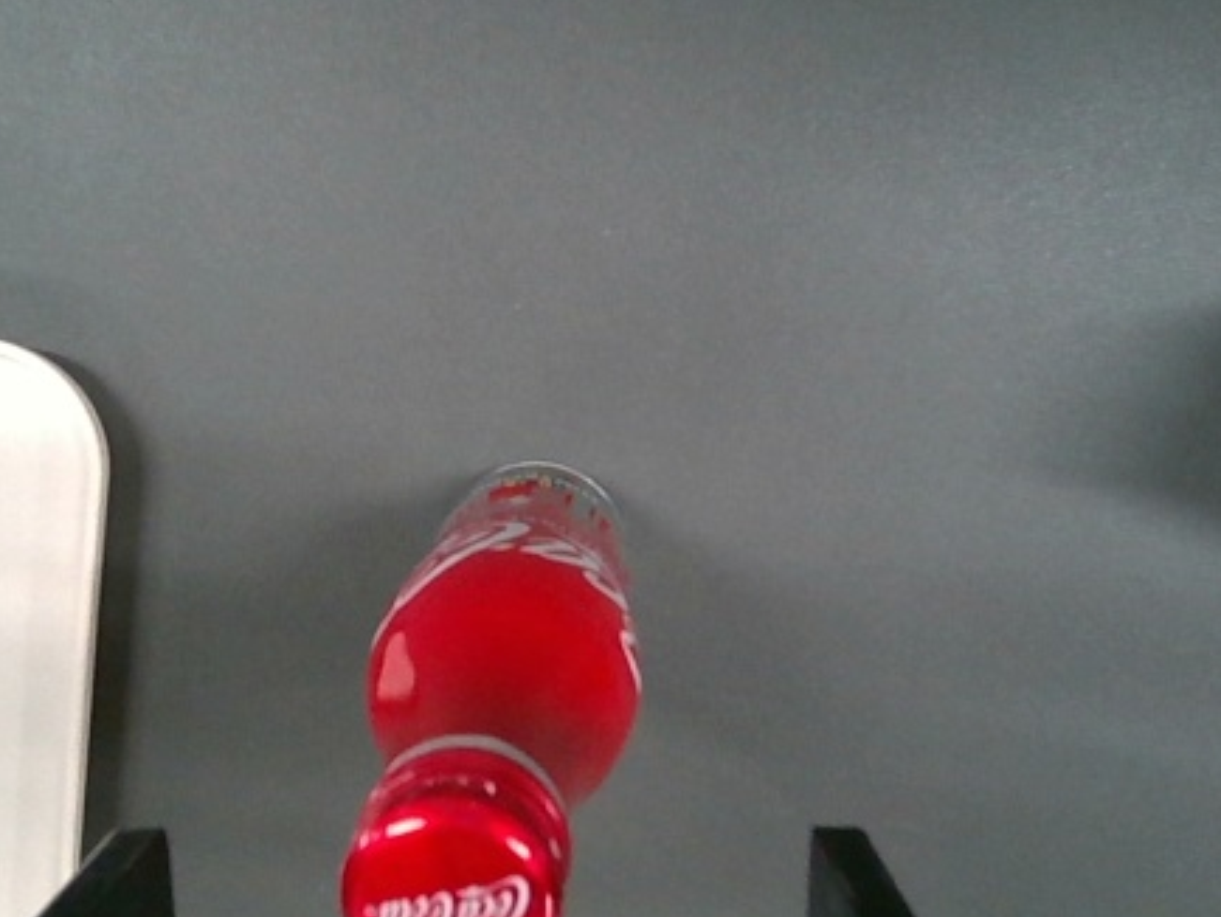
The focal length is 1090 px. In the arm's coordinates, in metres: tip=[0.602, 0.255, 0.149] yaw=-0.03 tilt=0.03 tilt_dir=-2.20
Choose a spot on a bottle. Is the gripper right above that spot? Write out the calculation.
Bottle: at (507, 665)
Spot straight below the gripper: (479, 848)
Gap right in the picture: about 0.003 m
Gap up in the picture: about 0.018 m
Picture right, in the arm's axes = (cos(yaw), sin(yaw)) = (cos(-0.03), sin(-0.03)) = (1.000, -0.030)
Picture up, in the arm's axes = (-sin(yaw), cos(yaw)) = (0.030, 1.000)
Move = gap right * picture right + gap up * picture up = 0.003 * (1.000, -0.030) + 0.018 * (0.030, 1.000) = (0.004, 0.018) m
New position = tip + move = (0.602, 0.255) + (0.004, 0.018) = (0.606, 0.273) m
Length of the move = sqrt(0.004^2 + 0.018^2) = 0.018 m
Lined up (within 0.02 m)? 0.018 < 0.02, so yes
